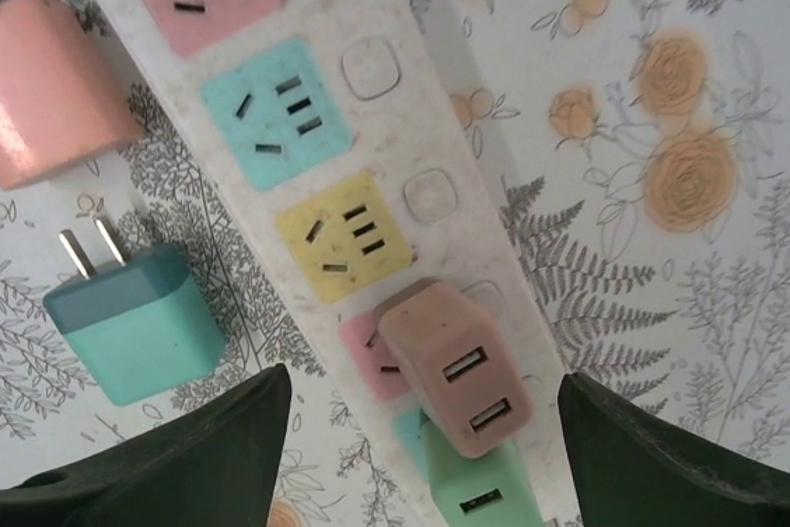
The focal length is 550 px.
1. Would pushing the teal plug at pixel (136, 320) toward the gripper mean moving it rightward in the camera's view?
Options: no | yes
yes
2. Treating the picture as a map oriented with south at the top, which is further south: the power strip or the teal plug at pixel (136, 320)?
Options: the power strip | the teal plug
the power strip
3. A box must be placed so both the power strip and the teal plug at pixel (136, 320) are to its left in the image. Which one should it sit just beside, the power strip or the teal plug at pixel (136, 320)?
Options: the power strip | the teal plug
the power strip
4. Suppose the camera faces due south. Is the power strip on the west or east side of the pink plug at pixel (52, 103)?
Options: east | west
west
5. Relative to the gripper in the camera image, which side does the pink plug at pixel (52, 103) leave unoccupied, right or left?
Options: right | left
right
